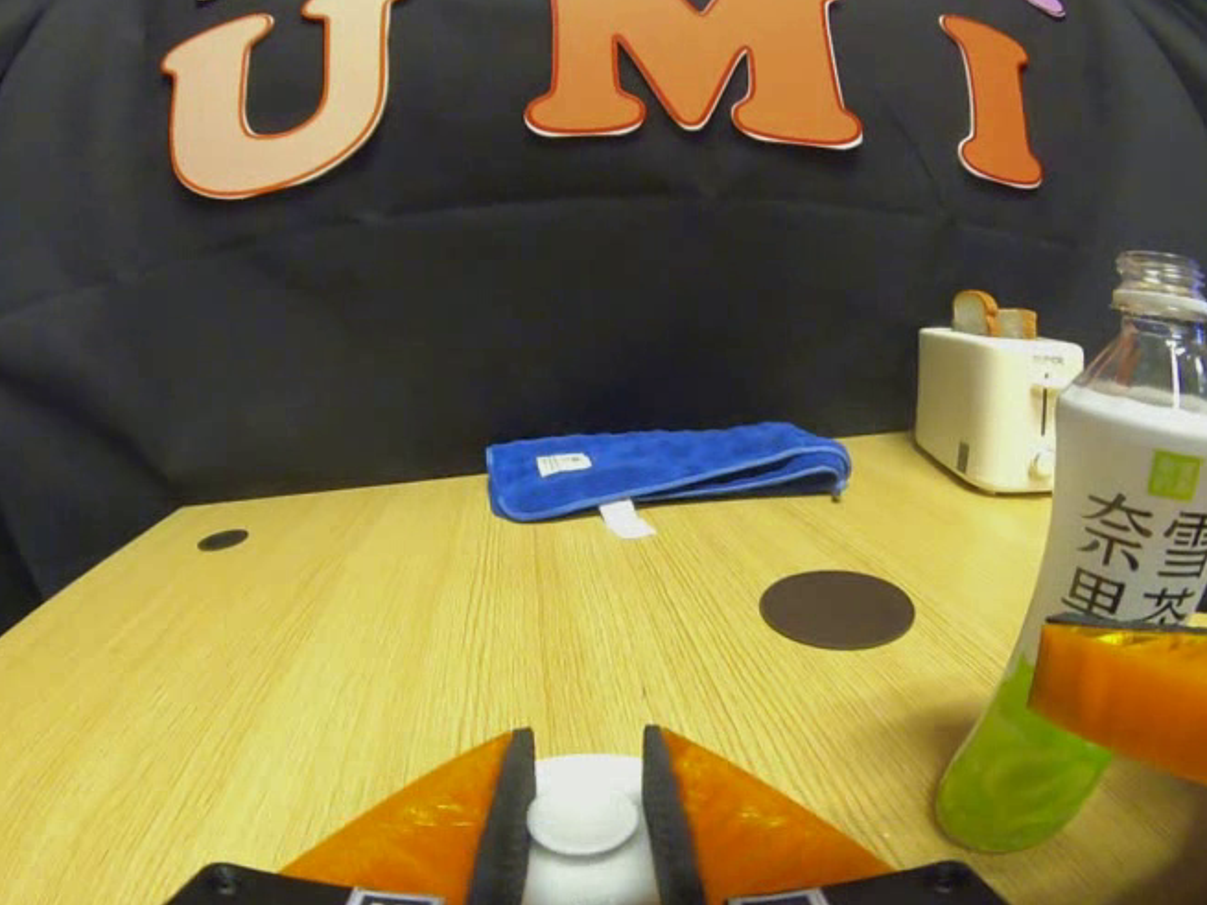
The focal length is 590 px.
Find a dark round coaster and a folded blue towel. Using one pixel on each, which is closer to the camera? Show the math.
Dark round coaster: at (835, 611), depth ≈ 32.2 cm
Folded blue towel: at (662, 467), depth ≈ 55.2 cm
Comparison: 32.2 < 55.2
Closer: dark round coaster
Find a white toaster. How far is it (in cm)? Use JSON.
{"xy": [996, 404], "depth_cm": 42.4}
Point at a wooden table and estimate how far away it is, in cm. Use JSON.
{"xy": [286, 682], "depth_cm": 29.3}
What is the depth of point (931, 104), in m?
0.427
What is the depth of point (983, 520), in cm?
41.6
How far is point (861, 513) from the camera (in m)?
0.463
